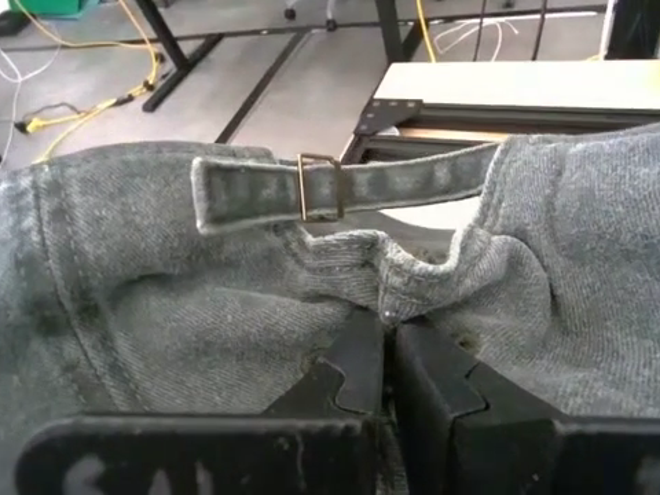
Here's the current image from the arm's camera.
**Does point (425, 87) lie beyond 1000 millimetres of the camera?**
No

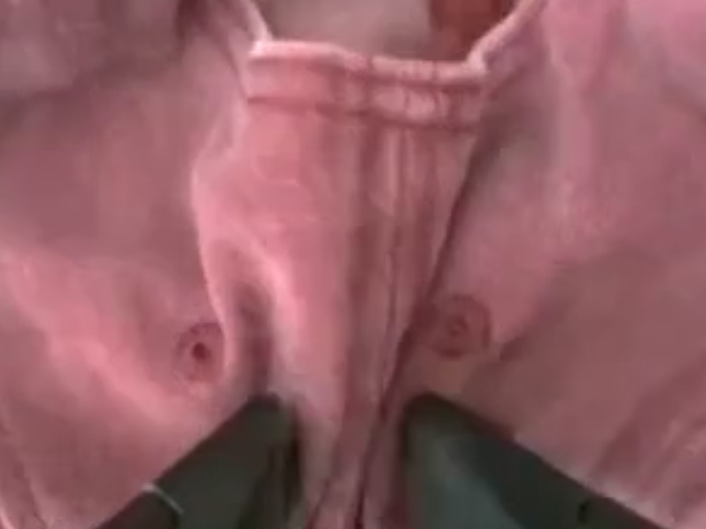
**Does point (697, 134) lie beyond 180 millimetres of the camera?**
No

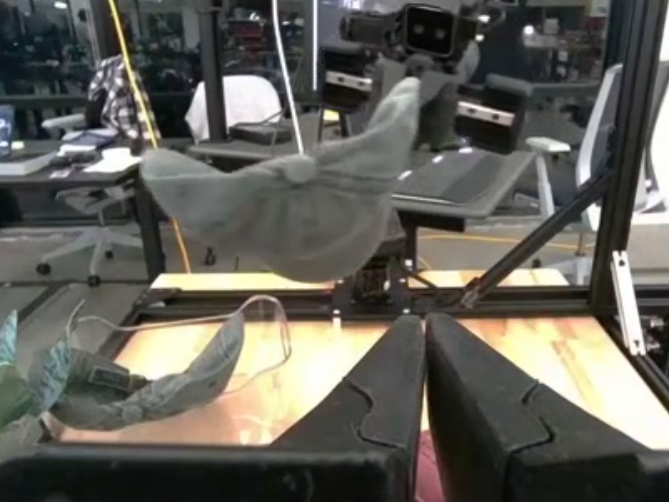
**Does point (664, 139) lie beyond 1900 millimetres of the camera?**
Yes

